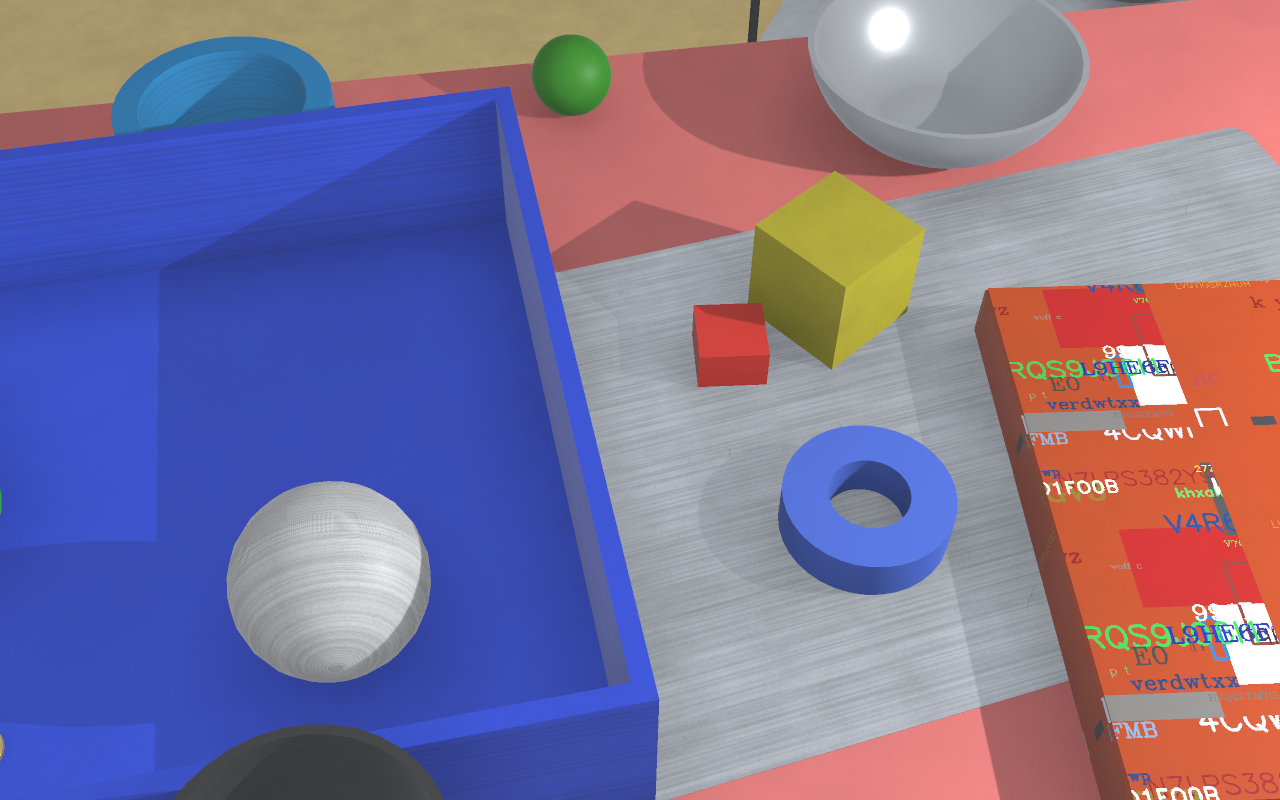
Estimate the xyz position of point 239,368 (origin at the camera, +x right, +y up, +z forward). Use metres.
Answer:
(-0.171, 0.013, 0.600)

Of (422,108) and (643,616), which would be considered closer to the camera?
(643,616)

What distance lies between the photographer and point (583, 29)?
7.283 ft

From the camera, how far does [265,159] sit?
603mm

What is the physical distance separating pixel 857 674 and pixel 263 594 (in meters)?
0.212

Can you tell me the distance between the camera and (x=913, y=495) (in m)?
0.539

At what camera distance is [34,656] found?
0.510 meters

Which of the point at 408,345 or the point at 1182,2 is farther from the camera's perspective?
the point at 1182,2

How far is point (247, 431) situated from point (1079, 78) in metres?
0.414

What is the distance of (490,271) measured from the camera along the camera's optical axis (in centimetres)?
63.8

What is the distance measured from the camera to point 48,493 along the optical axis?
0.557 m

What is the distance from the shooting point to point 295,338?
61.1 cm

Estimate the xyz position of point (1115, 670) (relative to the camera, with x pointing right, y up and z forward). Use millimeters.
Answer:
(164, -93, 484)

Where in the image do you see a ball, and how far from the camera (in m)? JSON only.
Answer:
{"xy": [571, 75], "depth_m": 0.684}

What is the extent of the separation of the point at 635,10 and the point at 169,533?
6.054 feet

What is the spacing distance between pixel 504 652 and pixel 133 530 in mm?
157

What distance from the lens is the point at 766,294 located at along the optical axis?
61.1 centimetres
